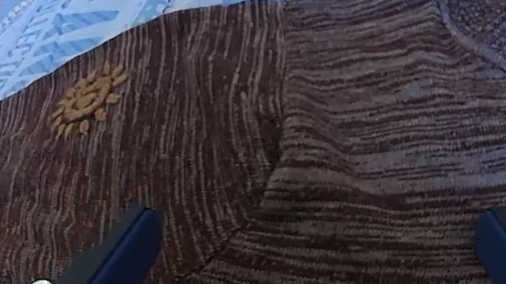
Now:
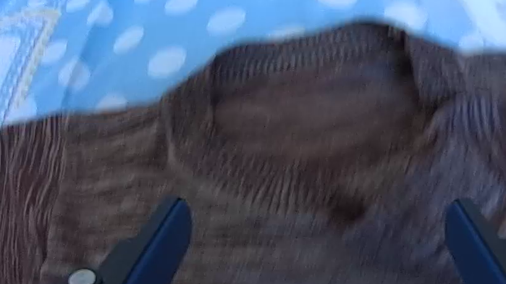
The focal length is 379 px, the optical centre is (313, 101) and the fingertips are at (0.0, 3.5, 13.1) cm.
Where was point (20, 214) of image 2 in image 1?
[215, 108]
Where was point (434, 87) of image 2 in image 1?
out of view
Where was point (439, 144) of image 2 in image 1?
out of view
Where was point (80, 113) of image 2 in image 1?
out of view
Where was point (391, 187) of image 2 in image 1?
out of view
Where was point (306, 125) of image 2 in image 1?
out of view
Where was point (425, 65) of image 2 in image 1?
out of view
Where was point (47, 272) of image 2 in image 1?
[289, 178]
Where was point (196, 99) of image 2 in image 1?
out of view
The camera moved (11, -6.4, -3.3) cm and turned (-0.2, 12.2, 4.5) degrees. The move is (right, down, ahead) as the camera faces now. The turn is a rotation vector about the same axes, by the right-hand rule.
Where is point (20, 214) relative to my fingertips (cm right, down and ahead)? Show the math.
Match in image 1: (215, 108)
Lens distortion: too large to triangulate
Depth: about 17.3 cm
Right of the camera: about -18.0 cm
Down from the camera: about 7.0 cm
Offset = (right, down, depth) - fingertips = (-18.0, 7.0, 17.3) - (0.0, 3.5, 13.1) = (-18.0, 3.5, 4.2) cm
Between the fingers? no
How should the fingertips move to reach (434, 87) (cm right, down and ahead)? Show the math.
Match in image 1: out of view, so can't triangulate
Depth: about 19.3 cm
Right of the camera: about 6.4 cm
Down from the camera: about -0.7 cm
Offset = (right, down, depth) - fingertips = (6.4, -0.7, 19.3) - (0.0, 3.5, 13.1) = (6.4, -4.2, 6.2) cm
Between the fingers? no
